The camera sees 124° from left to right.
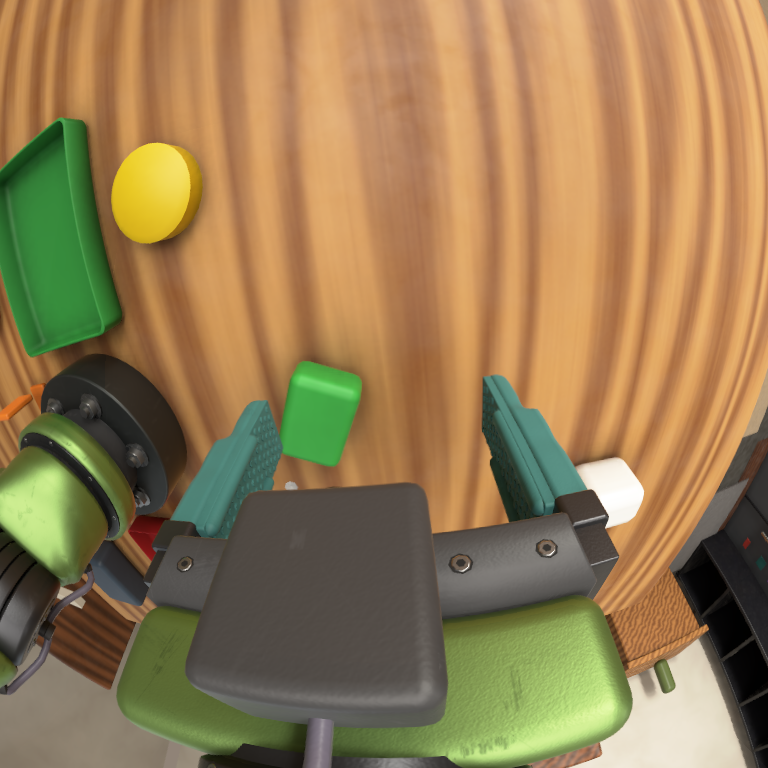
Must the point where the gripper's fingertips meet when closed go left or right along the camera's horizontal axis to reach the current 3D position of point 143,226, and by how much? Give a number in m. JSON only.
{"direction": "left", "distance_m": 0.164}

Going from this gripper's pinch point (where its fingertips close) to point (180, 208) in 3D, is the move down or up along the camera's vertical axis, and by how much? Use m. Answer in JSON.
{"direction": "up", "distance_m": 0.131}

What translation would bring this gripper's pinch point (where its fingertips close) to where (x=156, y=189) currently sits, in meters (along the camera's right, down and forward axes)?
(-0.149, -0.144, 0.021)

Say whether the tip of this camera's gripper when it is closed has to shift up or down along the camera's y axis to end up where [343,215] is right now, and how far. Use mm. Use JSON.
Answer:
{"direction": "up", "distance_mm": 125}

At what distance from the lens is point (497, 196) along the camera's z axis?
0.207 metres

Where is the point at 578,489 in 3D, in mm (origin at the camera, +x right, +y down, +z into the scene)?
(53, 29, 84)

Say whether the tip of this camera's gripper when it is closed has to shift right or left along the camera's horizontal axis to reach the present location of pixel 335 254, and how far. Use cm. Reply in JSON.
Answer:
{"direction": "left", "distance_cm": 2.9}

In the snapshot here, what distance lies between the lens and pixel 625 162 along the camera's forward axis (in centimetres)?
18.5

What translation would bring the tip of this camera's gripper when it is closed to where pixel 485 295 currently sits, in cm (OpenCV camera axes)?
(7.6, -7.7, 8.3)

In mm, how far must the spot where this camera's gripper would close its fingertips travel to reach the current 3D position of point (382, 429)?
140

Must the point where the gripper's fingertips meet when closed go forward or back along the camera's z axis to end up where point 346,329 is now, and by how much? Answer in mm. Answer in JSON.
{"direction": "forward", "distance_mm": 96}

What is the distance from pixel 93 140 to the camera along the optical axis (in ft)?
0.557

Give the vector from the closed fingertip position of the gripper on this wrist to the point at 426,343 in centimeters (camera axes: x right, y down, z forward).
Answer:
(3.5, -4.4, 10.1)

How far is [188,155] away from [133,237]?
0.231 ft

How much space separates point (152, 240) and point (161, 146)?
6.8 centimetres

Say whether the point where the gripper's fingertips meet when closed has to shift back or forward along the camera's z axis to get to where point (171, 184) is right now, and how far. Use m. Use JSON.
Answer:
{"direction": "forward", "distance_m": 0.022}

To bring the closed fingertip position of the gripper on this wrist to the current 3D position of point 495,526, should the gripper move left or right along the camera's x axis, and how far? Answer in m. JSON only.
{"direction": "right", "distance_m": 0.027}

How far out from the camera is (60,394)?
22.9 cm

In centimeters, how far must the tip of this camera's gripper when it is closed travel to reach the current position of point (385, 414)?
13.1

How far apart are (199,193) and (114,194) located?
0.226 feet
